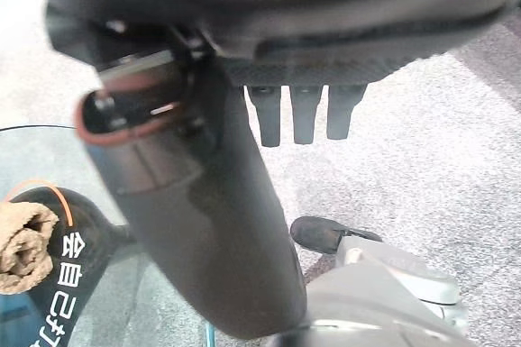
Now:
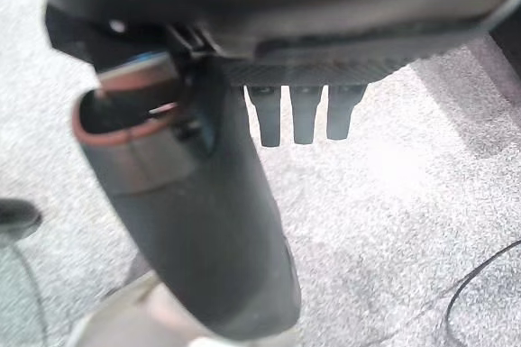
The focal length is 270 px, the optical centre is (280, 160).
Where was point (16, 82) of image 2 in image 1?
hidden
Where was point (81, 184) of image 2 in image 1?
hidden
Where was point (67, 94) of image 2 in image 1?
hidden
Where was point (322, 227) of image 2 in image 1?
[401, 208]
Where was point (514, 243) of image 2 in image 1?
out of view
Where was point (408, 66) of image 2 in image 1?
[455, 59]
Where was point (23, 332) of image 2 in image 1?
hidden
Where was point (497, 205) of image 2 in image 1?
out of view
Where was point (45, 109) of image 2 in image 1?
hidden
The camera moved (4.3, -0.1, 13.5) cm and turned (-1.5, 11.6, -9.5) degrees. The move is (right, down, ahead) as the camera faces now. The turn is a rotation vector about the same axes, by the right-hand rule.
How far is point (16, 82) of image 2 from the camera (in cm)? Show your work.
Same point in image 1: hidden, so can't triangulate
Estimated depth ≈ 47.9 cm
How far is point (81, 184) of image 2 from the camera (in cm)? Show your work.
Same point in image 1: hidden, so can't triangulate
Estimated depth ≈ 45.1 cm
